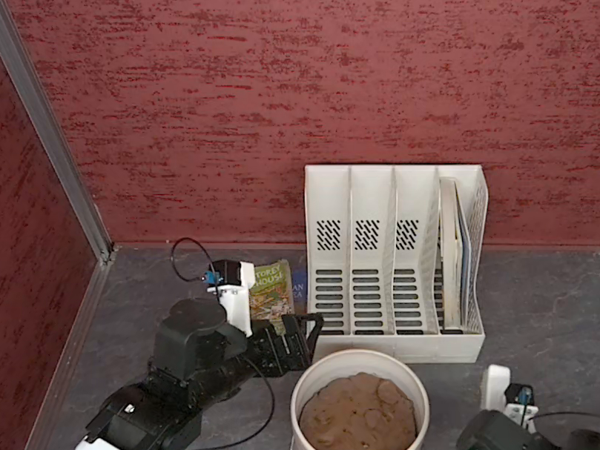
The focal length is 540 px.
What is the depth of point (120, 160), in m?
1.095
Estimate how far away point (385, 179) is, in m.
1.007
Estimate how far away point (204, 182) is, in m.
1.131
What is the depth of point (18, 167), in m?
0.953
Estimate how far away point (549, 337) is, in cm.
108.7
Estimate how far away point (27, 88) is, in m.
0.944
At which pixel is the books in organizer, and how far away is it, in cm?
(455, 247), 91.8 cm
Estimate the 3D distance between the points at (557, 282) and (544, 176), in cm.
23.5
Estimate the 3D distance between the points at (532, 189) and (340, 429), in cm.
67.6
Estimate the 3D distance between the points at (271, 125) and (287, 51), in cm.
14.9
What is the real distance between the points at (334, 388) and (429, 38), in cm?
60.3
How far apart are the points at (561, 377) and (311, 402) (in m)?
0.496
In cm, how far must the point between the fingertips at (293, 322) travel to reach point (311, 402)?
20.9
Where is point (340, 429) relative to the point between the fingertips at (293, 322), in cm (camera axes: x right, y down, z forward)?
6.4, 17.1, 10.6
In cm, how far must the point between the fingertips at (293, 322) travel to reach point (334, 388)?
21.4
